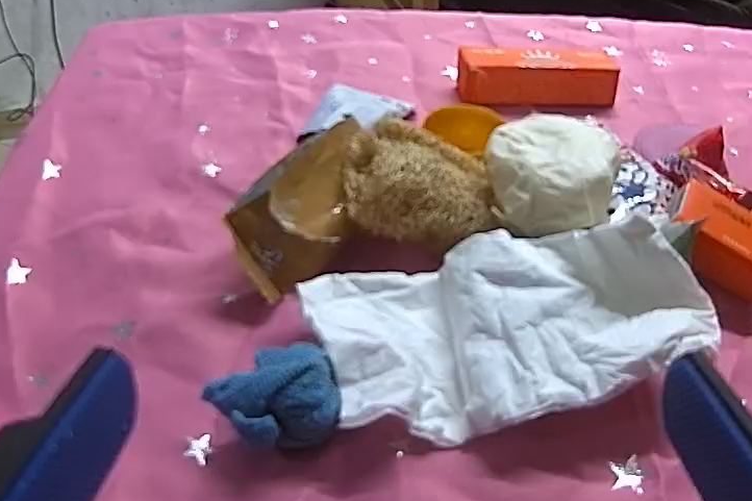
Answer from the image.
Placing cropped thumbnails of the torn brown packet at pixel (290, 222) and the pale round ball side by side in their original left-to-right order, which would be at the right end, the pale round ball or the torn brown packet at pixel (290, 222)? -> The pale round ball
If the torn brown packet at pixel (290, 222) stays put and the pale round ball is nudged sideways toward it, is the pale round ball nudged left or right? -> Left
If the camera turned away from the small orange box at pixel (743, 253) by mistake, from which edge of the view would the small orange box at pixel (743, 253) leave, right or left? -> Right
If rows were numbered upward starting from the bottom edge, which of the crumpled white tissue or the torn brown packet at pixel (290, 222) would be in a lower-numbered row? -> The crumpled white tissue
